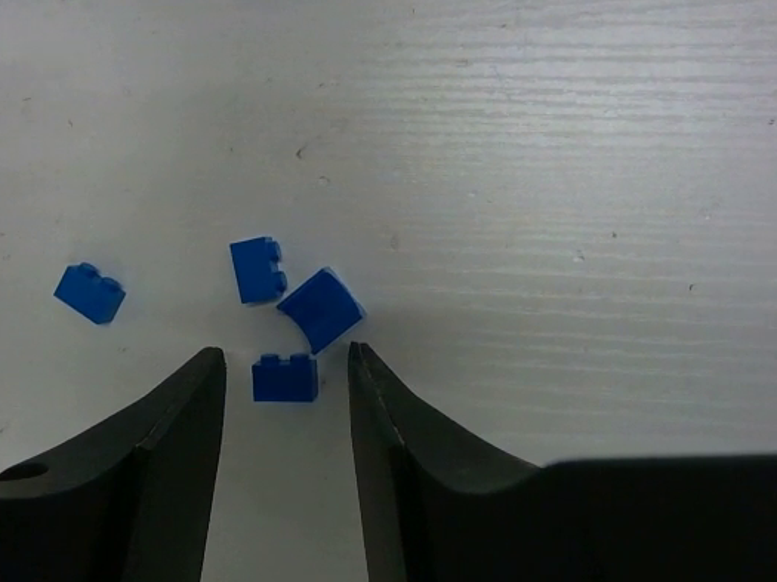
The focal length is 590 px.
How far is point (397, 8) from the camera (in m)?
0.145
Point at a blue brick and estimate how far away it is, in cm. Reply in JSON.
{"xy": [93, 293], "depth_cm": 16.1}
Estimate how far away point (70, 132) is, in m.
0.165
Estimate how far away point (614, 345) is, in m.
0.141
